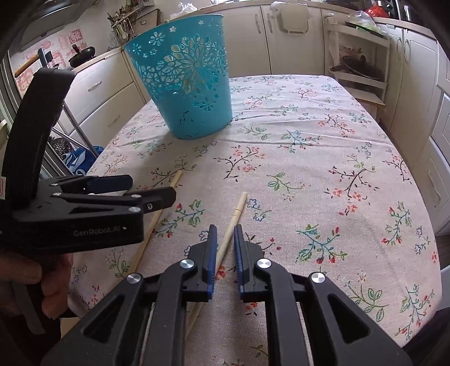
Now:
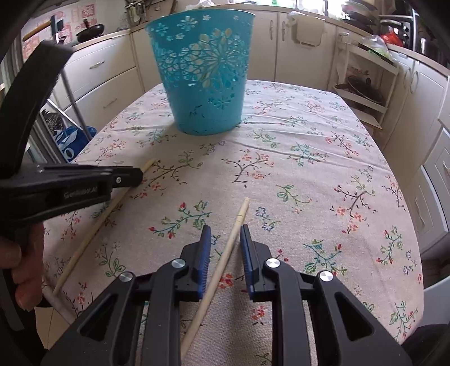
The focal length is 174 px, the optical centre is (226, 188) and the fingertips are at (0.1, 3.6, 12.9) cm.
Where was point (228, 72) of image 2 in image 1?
[207, 75]
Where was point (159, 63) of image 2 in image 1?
[143, 79]
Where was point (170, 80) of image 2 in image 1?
[155, 93]
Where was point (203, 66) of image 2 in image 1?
[181, 74]
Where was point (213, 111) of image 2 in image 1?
[201, 114]
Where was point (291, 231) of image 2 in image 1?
[283, 219]
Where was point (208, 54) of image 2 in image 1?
[183, 62]
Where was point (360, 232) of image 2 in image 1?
[361, 212]
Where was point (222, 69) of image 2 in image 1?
[200, 73]
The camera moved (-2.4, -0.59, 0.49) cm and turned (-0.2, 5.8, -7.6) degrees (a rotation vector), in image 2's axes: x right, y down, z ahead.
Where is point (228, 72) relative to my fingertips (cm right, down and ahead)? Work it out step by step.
Same point in image 1: (207, 75)
Lens distortion: noticeable, but triangulation still works here
Without the rotation = (207, 75) rotated by (0.2, -5.8, 7.6) degrees = (204, 70)
Parallax in x = 204 − 228 = -24 px
Pixels from centre = 204 − 226 = -22 px
Depth = (focal length × move right − pixels from centre × move ahead) / parallax = (174 × (-2.4) − (-22) × 0.49) / (-24) = (-417.6 − (-10.78)) / (-24) = -406.82 / (-24) = 17.0 cm
Right of the camera ≈ 0.3 cm
Down from the camera ≈ -13.5 cm
Offset = (right, down, depth) − fingertips = (0.3, -13.5, 17.0) − (0.1, 3.6, 12.9) = (0.2, -17.1, 4.1) cm
Between the fingers? no
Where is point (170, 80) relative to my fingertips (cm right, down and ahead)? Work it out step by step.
Same point in image 1: (155, 93)
Lens distortion: noticeable, but triangulation still works here
Without the rotation = (155, 93) rotated by (0.2, -5.8, 7.6) degrees = (148, 78)
Parallax in x = 148 − 170 = -22 px
Pixels from centre = 148 − 226 = -78 px
Depth = (focal length × move right − pixels from centre × move ahead) / parallax = (174 × (-2.4) − (-78) × 0.49) / (-22) = (-417.6 − (-38.22)) / (-22) = -379.38 / (-22) = 17.2 cm
Right of the camera ≈ -6.8 cm
Down from the camera ≈ -13.0 cm
Offset = (right, down, depth) − fingertips = (-6.8, -13.0, 17.2) − (0.1, 3.6, 12.9) = (-6.9, -16.6, 4.3) cm
Between the fingers? no
